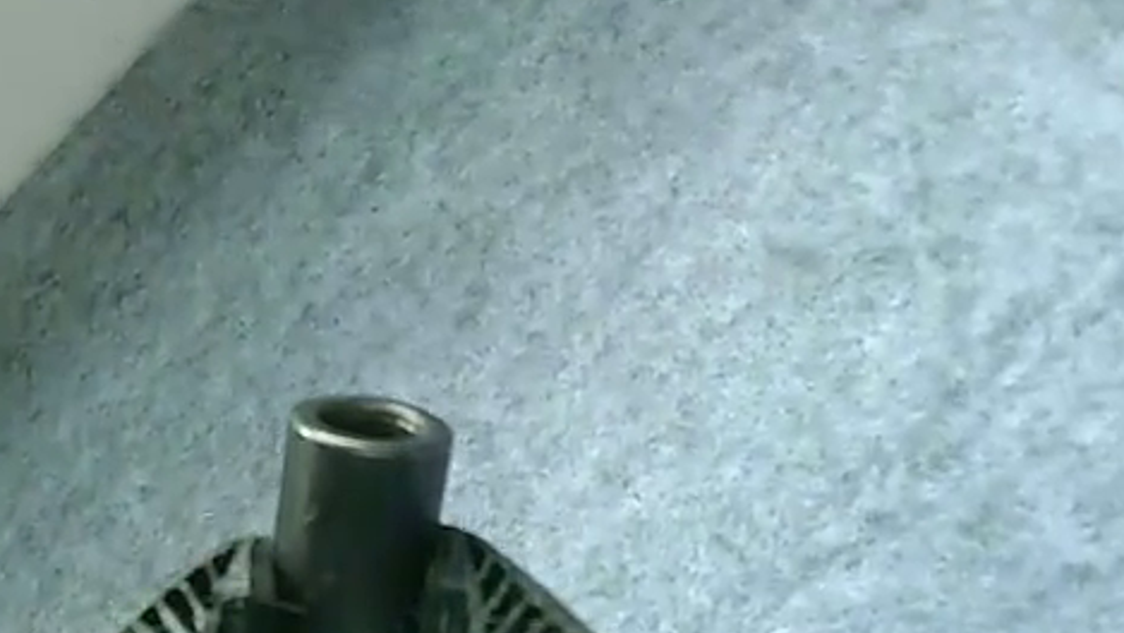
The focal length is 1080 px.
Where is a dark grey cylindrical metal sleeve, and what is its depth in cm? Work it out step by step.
Location: (367, 459)
Endpoints: (273, 555), (422, 578)
Size in the image = sqrt((422 - 273)^2 + (578 - 555)^2) = 151 px
Physical size ≈ 1.6 cm
Depth = focal length * physical size / size in the image = 1080 * 1.6 / 151 = 11.4 cm
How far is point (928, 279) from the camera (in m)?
0.201
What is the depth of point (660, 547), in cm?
20.4
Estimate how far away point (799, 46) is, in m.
0.240
